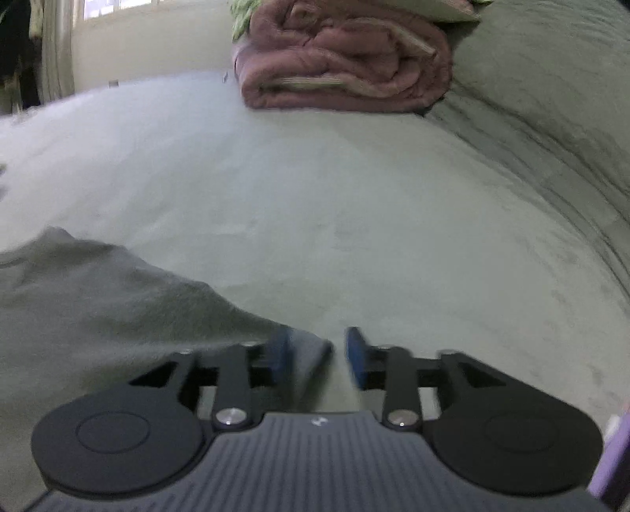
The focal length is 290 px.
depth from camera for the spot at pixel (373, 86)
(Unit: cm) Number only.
57.1
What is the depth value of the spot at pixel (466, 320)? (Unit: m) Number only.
0.209
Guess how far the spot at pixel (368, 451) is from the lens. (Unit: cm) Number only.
4.8
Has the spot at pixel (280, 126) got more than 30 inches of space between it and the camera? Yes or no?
No
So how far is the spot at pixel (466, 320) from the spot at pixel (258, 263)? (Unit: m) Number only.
0.173
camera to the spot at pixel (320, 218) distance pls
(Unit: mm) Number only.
280
